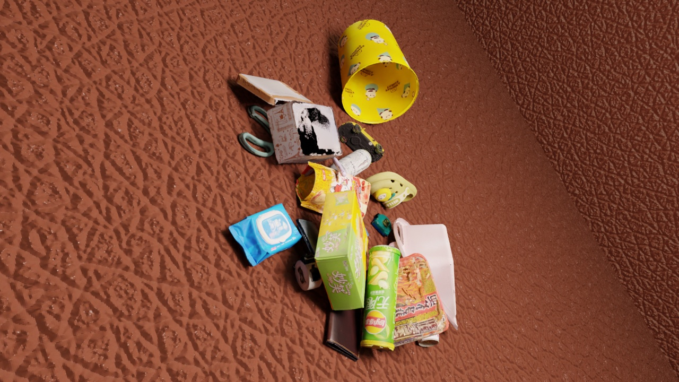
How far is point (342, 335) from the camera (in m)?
1.02
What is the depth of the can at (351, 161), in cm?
129.5
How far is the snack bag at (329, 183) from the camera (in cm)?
118.0
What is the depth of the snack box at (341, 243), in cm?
103.1
